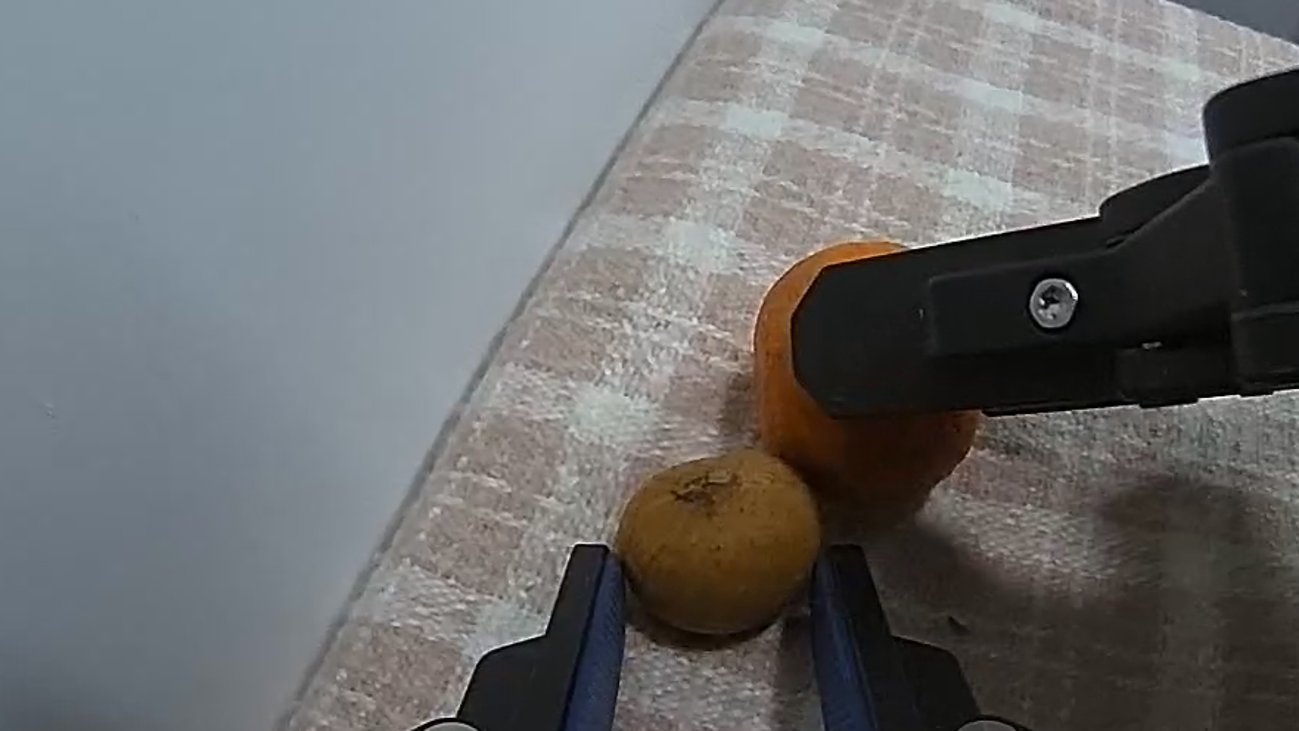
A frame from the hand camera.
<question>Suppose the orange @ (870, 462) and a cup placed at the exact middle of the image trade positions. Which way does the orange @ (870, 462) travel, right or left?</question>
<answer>Left</answer>
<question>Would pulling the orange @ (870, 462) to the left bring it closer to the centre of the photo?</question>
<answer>Yes</answer>
